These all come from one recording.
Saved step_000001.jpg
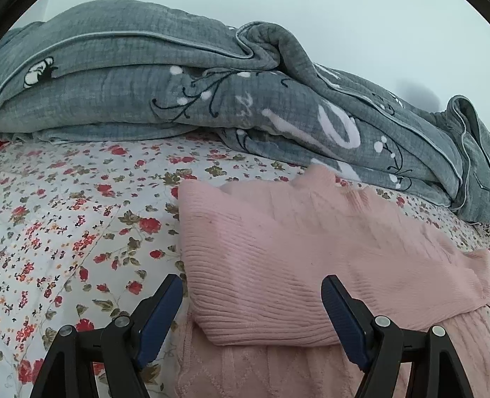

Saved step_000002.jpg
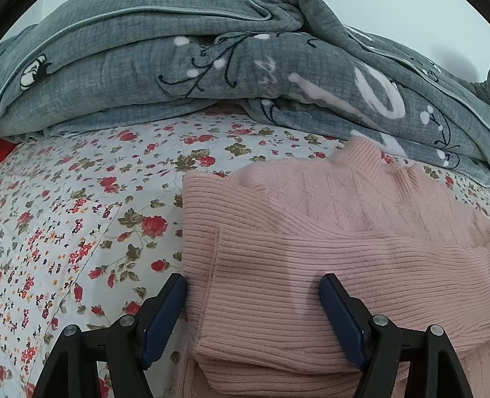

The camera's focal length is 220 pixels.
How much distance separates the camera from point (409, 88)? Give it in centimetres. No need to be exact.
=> about 22 centimetres
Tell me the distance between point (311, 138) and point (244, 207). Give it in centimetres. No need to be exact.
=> about 18 centimetres
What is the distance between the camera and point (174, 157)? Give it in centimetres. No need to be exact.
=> about 22 centimetres
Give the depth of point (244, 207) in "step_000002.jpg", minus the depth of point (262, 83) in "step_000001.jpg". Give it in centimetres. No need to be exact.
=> -16 centimetres
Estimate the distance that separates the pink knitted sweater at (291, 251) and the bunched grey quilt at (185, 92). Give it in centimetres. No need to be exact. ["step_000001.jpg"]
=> about 26 centimetres
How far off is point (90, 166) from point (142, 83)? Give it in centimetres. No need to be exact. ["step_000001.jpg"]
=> about 14 centimetres
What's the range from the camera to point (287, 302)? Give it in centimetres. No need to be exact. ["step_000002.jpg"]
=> about 9 centimetres
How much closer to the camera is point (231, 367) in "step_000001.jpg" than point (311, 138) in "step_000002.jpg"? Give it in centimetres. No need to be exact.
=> 18 centimetres
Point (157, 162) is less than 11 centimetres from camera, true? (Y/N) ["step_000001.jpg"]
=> N
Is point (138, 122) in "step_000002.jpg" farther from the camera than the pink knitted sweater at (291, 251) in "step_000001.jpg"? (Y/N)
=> Y
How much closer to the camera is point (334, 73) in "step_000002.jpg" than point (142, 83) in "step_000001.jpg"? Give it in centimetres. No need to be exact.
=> 4 centimetres
